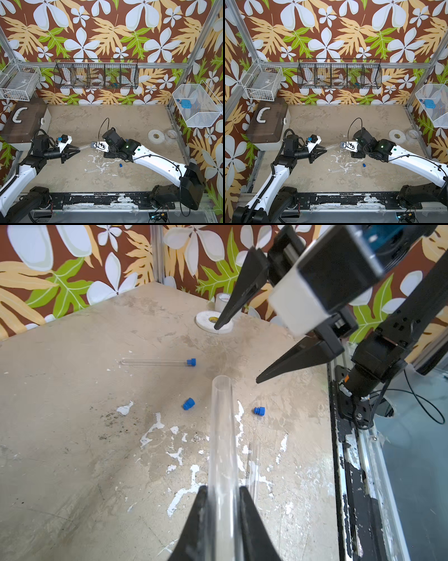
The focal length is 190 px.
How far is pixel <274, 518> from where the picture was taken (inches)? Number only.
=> 10.4
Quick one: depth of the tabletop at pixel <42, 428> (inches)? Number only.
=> 11.2
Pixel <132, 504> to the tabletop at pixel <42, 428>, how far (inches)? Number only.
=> 7.3
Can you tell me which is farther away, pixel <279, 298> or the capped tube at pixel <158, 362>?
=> capped tube at pixel <158, 362>
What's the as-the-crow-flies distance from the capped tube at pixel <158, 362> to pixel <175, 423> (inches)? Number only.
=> 6.2
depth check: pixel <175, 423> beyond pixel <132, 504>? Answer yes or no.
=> Yes.
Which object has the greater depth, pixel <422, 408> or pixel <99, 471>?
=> pixel <422, 408>
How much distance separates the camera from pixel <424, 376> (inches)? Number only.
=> 24.4
